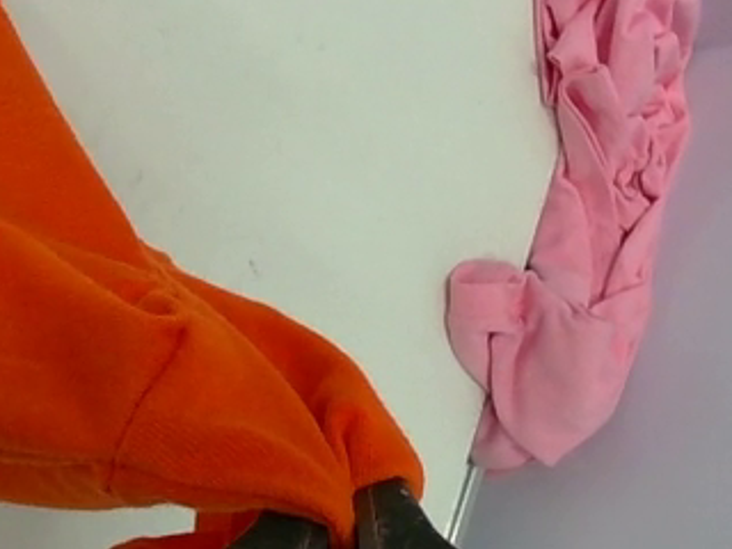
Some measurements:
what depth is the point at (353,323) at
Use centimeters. 43.5
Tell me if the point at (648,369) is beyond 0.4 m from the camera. yep
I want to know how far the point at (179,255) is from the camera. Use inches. 14.4
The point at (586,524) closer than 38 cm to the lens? nope
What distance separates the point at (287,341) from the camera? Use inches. 5.8
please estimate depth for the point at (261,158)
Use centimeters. 39.5
